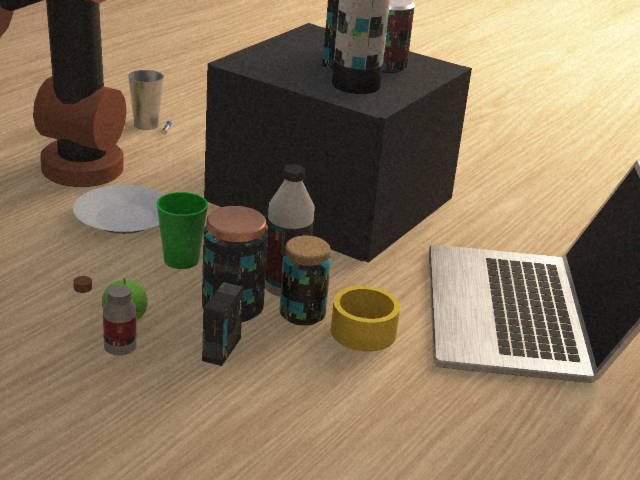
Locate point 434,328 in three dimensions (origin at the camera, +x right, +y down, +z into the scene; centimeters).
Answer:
(16.1, 12.5, 147.3)

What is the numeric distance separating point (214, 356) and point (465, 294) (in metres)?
0.407

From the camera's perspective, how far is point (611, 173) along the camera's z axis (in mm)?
2009

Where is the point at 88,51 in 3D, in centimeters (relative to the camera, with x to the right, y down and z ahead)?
(-37.7, -30.7, 170.3)

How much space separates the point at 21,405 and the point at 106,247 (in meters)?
0.395

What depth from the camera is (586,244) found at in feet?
5.303

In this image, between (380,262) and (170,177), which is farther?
(170,177)

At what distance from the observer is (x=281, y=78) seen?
5.364 ft

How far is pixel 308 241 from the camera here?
145.4 cm

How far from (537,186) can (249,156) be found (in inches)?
22.51

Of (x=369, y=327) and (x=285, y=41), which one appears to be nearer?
(x=369, y=327)

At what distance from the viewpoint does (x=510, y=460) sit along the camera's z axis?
4.126 feet

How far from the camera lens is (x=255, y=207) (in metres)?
1.724

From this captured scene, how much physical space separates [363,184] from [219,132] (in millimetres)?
275

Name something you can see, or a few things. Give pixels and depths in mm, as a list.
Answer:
- box (222, 323): 1344 mm
- plate (119, 208): 1727 mm

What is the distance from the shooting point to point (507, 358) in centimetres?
142.2

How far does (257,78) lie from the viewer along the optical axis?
1627 mm
